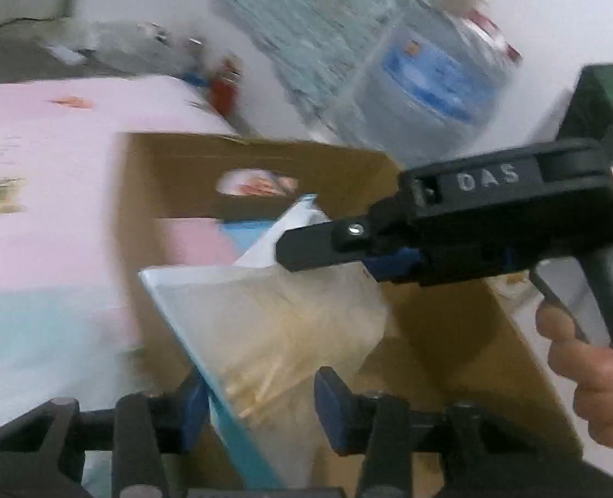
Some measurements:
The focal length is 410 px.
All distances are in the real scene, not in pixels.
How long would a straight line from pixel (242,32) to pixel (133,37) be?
Roughly 1.7 feet in a straight line.
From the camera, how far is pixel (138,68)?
That's 5.1 feet.
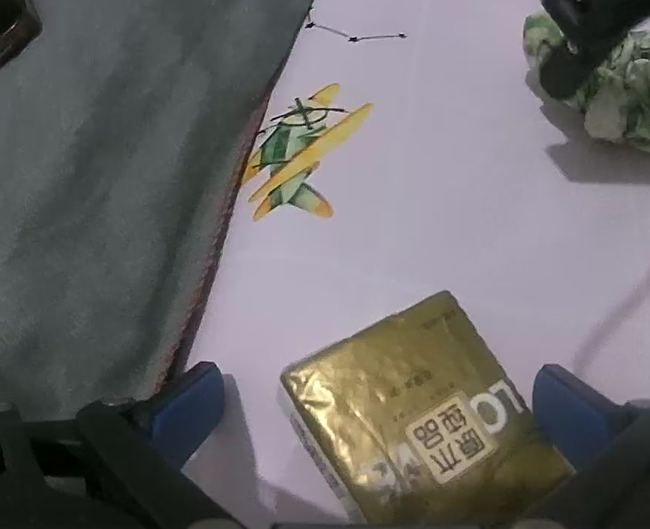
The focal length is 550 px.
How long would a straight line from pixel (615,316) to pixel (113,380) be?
Roughly 0.6 feet in a straight line.
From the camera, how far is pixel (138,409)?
That's 0.4 feet.
